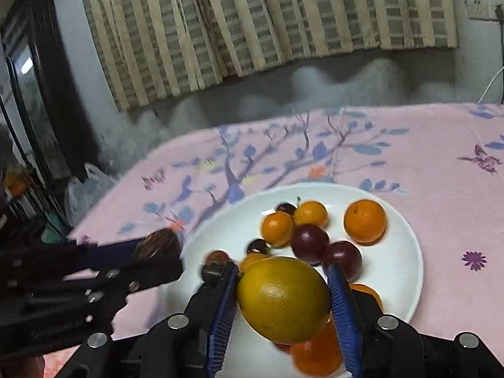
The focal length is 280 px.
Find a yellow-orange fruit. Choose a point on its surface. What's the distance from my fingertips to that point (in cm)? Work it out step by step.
Where the fingertips would meet: pixel (286, 276), depth ≈ 12.9 cm
Yellow-orange fruit: pixel (283, 299), depth ≈ 10.2 cm
Forward = object depth - fingertip depth = 10.2 - 12.9 = -2.7 cm
Right of the fingertips ≈ -0.1 cm
Down from the fingertips ≈ 0.2 cm
Total distance = √(forward² + right² + down²) = √((-2.7)² + (-0.1)² + 0.2²) = 2.7 cm
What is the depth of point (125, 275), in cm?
12.5
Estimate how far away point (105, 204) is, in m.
0.515
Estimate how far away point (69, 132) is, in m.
1.194
